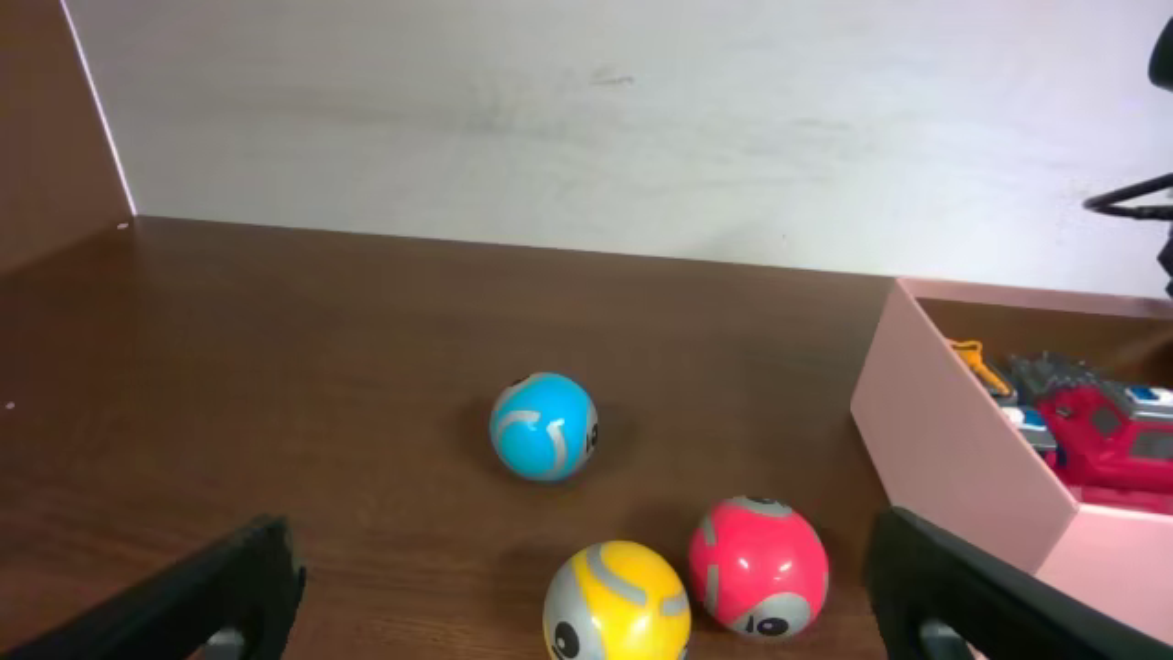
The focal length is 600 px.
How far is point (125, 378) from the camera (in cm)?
41.2
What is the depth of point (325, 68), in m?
0.580
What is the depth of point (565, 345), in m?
0.475
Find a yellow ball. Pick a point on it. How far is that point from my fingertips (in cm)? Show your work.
Where the fingertips would meet: at (581, 542), depth ~ 9.5 cm
Yellow ball: at (616, 616), depth ~ 21.8 cm
Forward = object depth - fingertip depth = 21.8 - 9.5 = 12.3 cm
Right of the fingertips ~ 1.2 cm
Down from the fingertips ~ 7.1 cm
Distance = sqrt(forward**2 + right**2 + down**2) = sqrt(12.3**2 + 1.2**2 + 7.1**2) = 14.3 cm
